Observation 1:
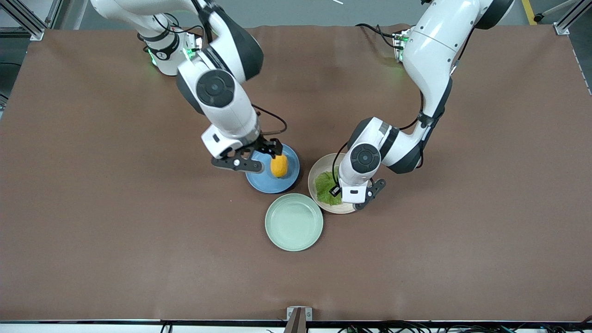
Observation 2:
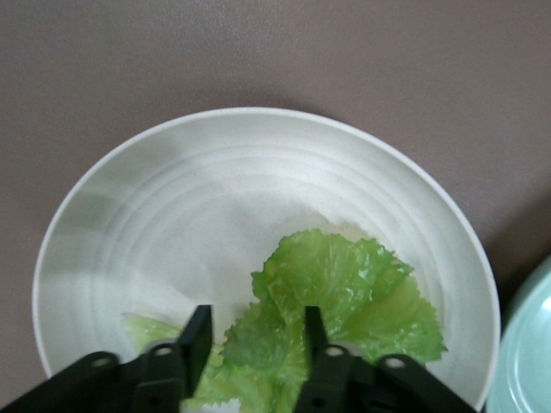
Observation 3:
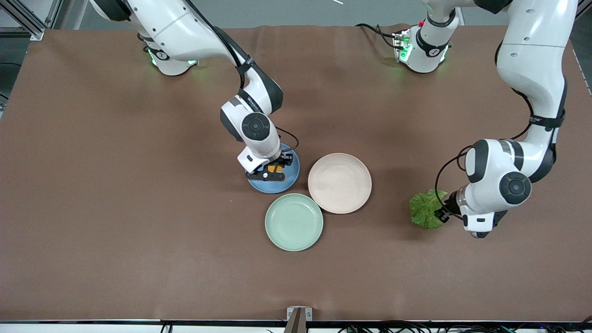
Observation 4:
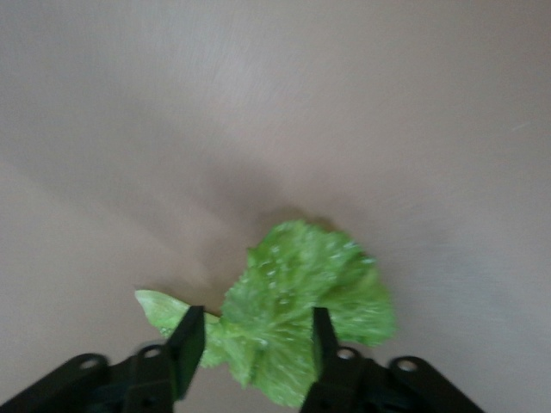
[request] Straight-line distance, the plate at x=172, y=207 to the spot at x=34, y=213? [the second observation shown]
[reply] 8.5 cm.
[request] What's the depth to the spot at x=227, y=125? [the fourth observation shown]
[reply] 20.5 cm.
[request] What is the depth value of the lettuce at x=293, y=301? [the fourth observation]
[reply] 21.5 cm.
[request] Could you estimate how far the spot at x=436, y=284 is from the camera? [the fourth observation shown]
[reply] 21.9 cm.
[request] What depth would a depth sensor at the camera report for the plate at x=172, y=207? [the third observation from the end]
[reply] 17.0 cm.
